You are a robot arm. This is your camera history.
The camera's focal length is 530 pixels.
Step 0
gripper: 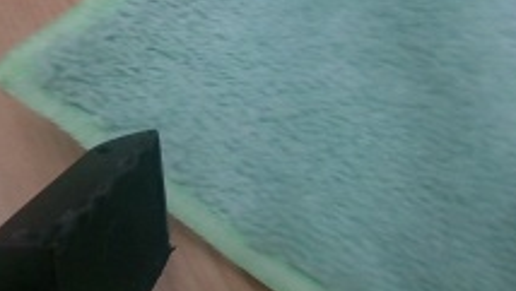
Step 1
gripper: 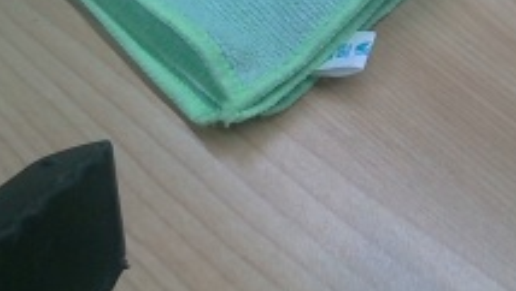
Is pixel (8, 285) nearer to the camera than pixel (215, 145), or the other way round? pixel (8, 285)
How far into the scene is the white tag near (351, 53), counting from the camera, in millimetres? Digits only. 173
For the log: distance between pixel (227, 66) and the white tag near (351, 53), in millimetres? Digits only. 41
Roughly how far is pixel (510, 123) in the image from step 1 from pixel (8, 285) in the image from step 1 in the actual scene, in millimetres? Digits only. 154
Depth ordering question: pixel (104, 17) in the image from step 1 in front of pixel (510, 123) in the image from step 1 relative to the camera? No
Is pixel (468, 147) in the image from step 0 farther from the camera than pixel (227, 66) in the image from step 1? No
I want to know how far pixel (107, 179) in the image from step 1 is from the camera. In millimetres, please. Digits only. 86
